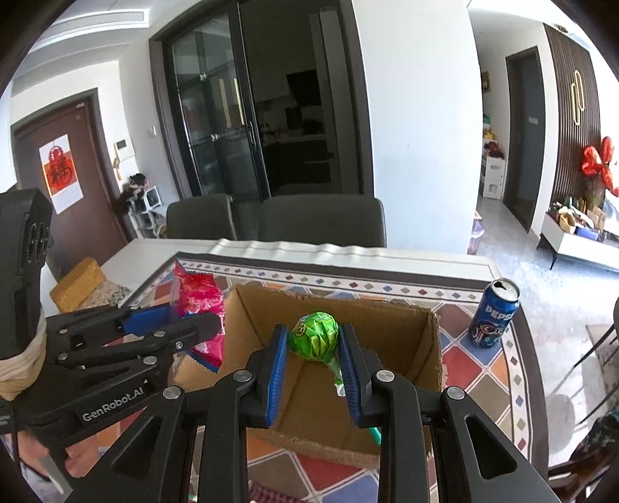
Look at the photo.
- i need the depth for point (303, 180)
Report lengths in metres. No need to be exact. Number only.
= 3.3
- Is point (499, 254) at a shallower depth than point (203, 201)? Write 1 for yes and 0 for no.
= 0
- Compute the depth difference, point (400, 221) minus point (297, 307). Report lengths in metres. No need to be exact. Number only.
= 1.0
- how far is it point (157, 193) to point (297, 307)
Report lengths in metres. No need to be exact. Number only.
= 2.1
